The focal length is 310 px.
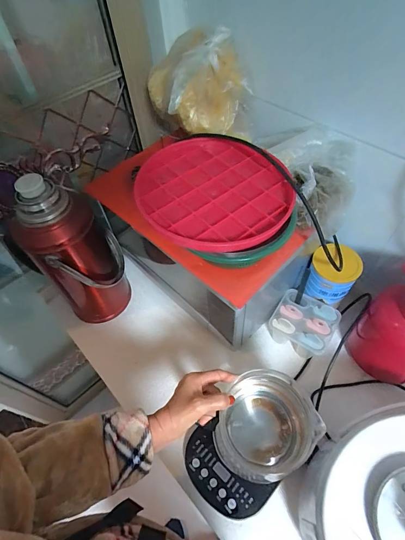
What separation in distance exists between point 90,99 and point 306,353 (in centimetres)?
76.3

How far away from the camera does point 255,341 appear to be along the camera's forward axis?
29.80 inches

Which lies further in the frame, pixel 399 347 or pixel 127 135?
pixel 127 135

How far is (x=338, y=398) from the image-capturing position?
0.65 meters

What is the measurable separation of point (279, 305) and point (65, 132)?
0.65 m

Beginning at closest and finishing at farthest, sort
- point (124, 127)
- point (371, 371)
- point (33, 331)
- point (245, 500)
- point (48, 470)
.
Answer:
1. point (48, 470)
2. point (245, 500)
3. point (371, 371)
4. point (124, 127)
5. point (33, 331)

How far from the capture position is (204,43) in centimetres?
59.1

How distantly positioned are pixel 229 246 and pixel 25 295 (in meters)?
1.44

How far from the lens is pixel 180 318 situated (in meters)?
0.79

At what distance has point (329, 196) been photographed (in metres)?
0.55

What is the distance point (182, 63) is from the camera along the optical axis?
582 mm

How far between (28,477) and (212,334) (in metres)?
0.46

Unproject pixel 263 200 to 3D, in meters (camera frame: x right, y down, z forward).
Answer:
(0.098, -0.111, 0.495)

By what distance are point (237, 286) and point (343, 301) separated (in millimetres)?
362

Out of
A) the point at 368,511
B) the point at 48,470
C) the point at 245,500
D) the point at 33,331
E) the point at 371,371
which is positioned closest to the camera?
the point at 48,470

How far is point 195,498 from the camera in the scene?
1.861ft

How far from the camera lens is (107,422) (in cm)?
40.4

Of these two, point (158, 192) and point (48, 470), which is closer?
point (48, 470)

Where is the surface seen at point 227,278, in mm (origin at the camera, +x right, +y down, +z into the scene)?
(44, 16, 548)

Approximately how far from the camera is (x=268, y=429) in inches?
20.59

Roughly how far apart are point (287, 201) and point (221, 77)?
0.32m

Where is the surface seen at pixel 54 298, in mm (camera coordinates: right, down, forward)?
(-389, 75, 809)

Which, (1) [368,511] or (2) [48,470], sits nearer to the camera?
(2) [48,470]
